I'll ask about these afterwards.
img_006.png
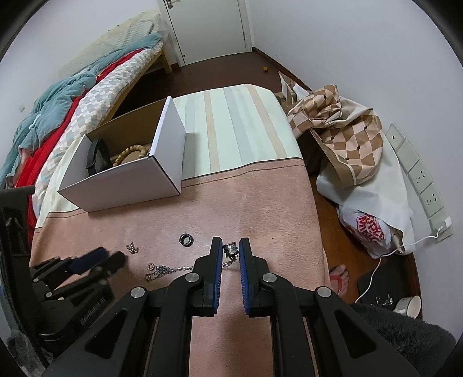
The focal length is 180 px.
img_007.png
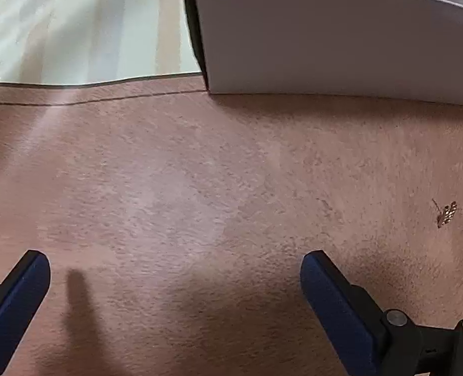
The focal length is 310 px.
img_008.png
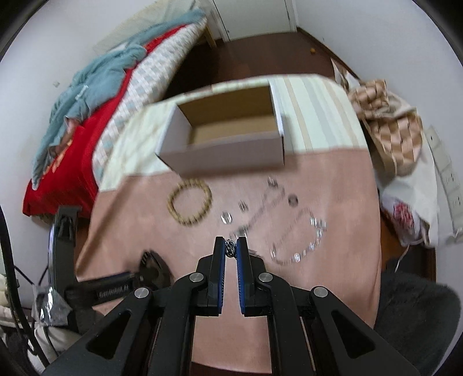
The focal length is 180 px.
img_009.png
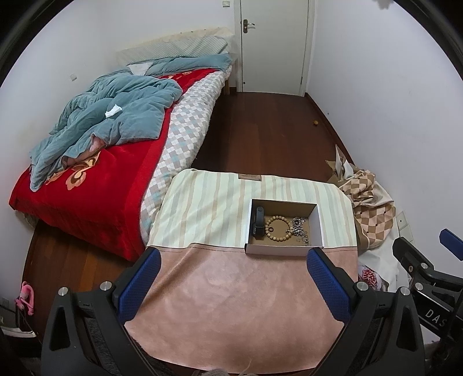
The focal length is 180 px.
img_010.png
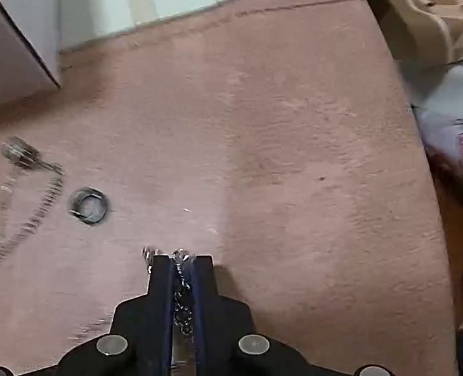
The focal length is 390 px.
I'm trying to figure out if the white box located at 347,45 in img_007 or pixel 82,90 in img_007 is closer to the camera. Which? white box located at 347,45 in img_007
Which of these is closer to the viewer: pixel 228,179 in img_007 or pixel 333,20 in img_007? pixel 333,20 in img_007
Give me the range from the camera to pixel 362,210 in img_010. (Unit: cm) 14.0
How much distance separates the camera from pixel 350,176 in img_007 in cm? 13.3
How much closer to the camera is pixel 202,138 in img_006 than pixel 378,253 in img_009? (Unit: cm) 36.7
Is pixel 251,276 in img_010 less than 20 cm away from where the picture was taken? Yep.
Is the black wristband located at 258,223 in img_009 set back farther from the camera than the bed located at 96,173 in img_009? Nope.
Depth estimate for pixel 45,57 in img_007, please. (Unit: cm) 13.8
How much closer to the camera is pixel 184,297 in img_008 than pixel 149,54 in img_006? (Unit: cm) 89.6
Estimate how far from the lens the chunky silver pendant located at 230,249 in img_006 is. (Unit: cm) 12.2
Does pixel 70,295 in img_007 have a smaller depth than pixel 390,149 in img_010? Yep.
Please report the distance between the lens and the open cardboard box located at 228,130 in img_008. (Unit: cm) 31.1
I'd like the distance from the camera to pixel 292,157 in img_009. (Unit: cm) 127.6
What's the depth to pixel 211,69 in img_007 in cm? 12.4
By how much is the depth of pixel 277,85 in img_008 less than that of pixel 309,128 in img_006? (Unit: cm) 15.6
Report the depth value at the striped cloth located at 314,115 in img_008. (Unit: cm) 27.2
